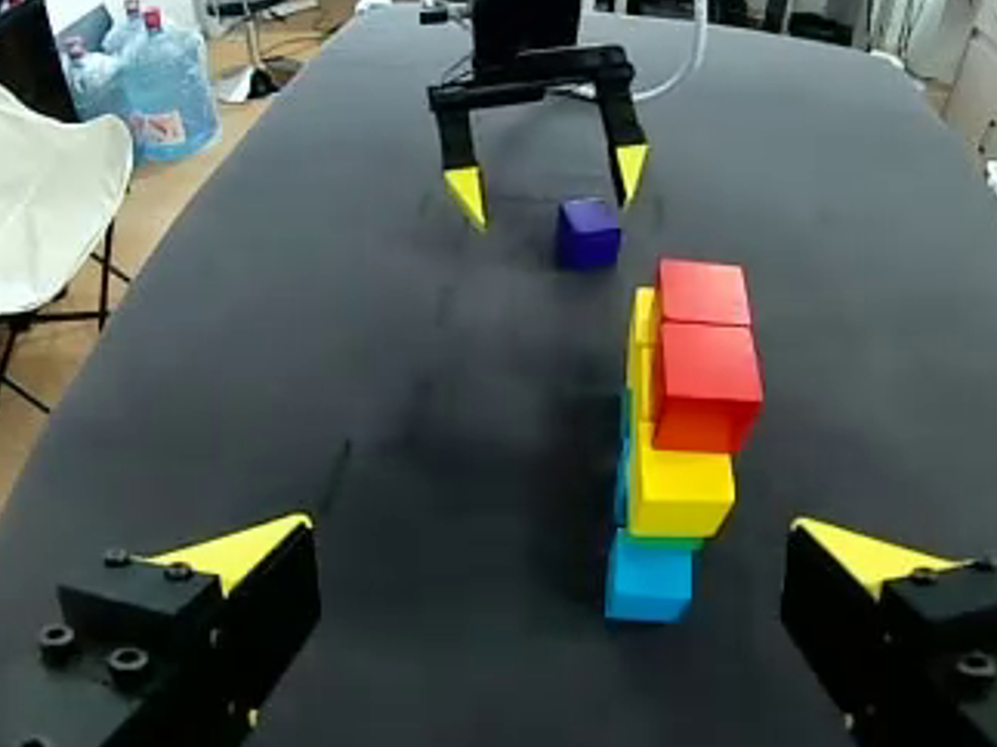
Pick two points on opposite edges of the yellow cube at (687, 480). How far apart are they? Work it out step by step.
Real size ≈ 3.3 cm
Edges: (629, 477), (731, 483)
Size in the image = √((731 - 629)² + (483 - 477)²) = 102 px
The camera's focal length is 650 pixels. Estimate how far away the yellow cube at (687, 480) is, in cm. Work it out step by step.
Distance = focal length · real size / size in the image = 650 · 3.3 / 102 = 21.0 cm
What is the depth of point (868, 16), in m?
2.475
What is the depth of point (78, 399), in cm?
30.5
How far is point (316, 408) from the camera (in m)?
0.319
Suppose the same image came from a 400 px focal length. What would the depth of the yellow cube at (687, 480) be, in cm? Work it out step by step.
Distance = focal length · real size / size in the image = 400 · 3.3 / 102 = 12.9 cm
